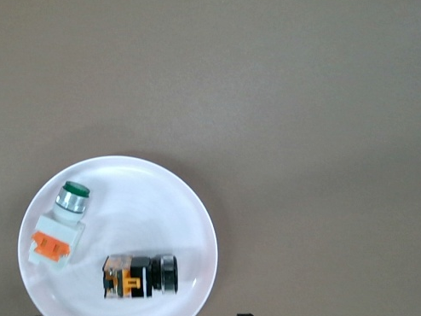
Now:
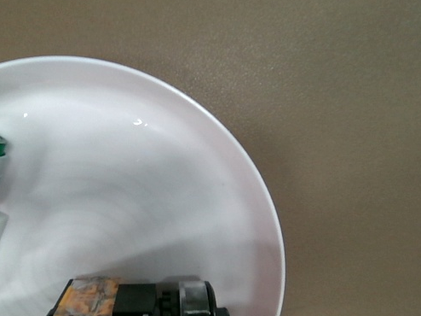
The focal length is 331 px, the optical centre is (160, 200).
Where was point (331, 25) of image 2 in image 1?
[235, 137]
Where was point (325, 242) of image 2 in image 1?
[240, 237]
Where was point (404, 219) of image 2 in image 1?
[277, 225]
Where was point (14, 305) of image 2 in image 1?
[86, 269]
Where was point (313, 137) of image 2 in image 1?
[230, 187]
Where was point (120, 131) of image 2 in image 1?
[140, 185]
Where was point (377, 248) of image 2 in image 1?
[265, 240]
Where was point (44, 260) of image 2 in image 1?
[102, 246]
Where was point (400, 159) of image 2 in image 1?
[273, 196]
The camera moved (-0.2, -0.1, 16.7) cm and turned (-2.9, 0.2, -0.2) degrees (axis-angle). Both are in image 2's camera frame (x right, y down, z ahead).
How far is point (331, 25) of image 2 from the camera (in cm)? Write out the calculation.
In image 1: (235, 137)
Lens distortion: small
With the camera's turn undone = (235, 137) rotated by (2.9, -0.2, 0.2) degrees = (235, 120)
Disparity in x = 235 - 331 = -96 px
Pixels from centre = 235 - 160 = 75 px
Depth = (focal length * move right - pixels from centre * move ahead) / disparity = (331 * (-0.2) - 75 * 16.7) / (-96) = (-66.2 - 1252.5) / (-96) = -1318.7 / (-96) = 13.7 cm
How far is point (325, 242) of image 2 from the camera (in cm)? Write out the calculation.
In image 1: (240, 237)
Lens distortion: small
With the camera's turn undone = (240, 237) rotated by (2.9, -0.2, 0.2) degrees = (238, 220)
Disparity in x = 238 - 325 = -87 px
Pixels from centre = 238 - 160 = 78 px
Depth = (focal length * move right - pixels from centre * move ahead) / disparity = (331 * (-0.2) - 78 * 16.7) / (-87) = (-66.2 - 1302.6) / (-87) = -1368.8 / (-87) = 15.7 cm
